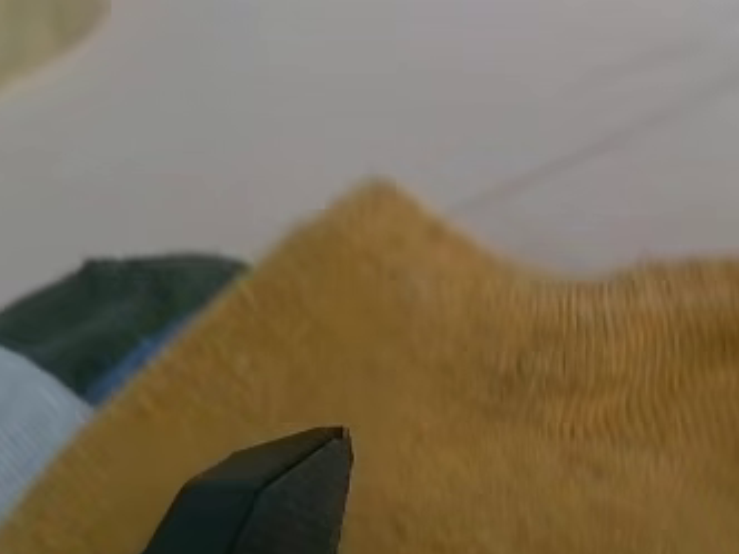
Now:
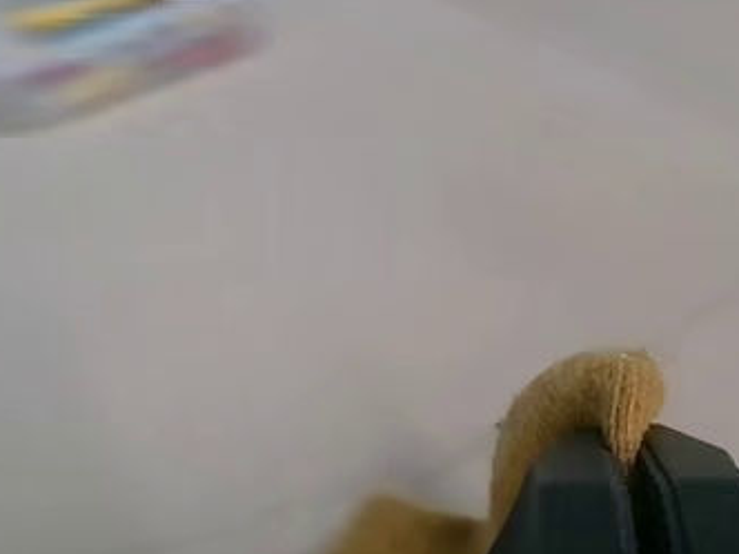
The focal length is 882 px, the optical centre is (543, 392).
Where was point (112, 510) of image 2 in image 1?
[635, 41]
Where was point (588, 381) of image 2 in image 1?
moved
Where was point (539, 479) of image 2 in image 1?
on the gripper
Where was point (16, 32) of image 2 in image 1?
out of view
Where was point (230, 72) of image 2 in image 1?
out of view
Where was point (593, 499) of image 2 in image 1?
on the gripper
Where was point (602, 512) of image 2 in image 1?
on the gripper
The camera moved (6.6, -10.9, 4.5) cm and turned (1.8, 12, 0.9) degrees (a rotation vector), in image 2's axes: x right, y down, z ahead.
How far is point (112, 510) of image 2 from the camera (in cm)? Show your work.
Match in image 1: (635, 41)
Lens distortion: small
Corrected for the turn = (635, 41) rotated by (-1.8, -12, -0.9) degrees = (444, 73)
Parallax in y = 73 − 510 = -437 px
Pixels from centre = 73 − 392 = -319 px
Depth = (focal length × move down − pixels from centre × move ahead) / parallax = (882 × (-10.9) − (-319) × 4.5) / (-437) = (-9613.8 − (-1435.5)) / (-437) = -8178.3 / (-437) = 18.7 cm
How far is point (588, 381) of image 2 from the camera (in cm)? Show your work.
Match in image 1: it moved, so can't triangulate
Estimated depth ≈ 9.6 cm
